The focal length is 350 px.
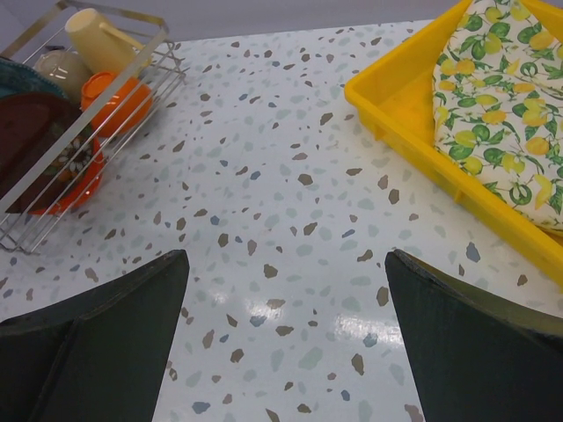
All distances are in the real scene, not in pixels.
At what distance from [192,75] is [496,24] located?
0.466m

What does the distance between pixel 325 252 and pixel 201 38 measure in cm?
53.1

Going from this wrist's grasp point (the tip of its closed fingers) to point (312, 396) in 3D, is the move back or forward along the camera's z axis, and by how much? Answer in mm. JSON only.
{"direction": "forward", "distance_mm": 182}

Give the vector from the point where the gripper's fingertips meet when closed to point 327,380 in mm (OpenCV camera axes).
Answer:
(40, 142, 185)

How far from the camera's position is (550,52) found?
0.406 m

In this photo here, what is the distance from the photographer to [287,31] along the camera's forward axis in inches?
24.58

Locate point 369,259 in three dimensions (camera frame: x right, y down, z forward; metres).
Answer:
(0.088, 0.048, 0.379)

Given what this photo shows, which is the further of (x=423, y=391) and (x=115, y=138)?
(x=115, y=138)

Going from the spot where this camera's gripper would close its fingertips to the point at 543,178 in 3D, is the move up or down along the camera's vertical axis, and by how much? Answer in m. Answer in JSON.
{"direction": "up", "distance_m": 0.053}

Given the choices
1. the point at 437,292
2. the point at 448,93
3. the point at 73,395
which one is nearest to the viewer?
the point at 73,395

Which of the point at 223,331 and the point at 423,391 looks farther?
the point at 223,331

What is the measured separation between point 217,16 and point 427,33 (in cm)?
39.3

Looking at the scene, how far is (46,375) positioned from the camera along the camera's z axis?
0.065 metres

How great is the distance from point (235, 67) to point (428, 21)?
31.5 centimetres

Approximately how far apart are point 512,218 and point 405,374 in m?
0.170

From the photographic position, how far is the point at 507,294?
1.079 feet

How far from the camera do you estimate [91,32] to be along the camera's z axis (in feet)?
1.731

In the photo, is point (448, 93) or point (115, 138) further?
point (115, 138)

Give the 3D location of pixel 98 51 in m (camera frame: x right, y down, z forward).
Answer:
(-0.303, -0.264, 0.547)

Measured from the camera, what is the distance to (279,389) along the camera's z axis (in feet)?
1.121

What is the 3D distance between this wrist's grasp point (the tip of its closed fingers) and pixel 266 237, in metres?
0.275

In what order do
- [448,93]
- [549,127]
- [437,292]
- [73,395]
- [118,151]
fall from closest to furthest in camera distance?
[73,395], [437,292], [549,127], [448,93], [118,151]

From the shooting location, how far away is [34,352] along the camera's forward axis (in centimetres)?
6.2

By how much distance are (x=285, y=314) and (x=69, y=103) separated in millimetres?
402

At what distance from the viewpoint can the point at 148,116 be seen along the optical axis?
1.896ft

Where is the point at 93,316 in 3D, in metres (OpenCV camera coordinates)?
(-0.045, 0.023, 0.080)

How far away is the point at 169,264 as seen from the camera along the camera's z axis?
0.420 feet
